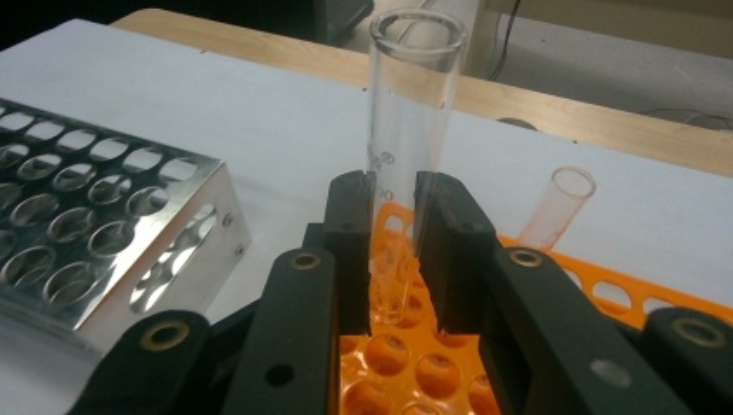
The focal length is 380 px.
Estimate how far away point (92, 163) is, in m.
0.198
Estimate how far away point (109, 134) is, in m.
0.215
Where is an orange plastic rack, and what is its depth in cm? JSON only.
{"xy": [414, 374], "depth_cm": 15.6}
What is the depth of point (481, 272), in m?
0.076
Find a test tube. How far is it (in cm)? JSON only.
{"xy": [571, 187], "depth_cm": 13.5}
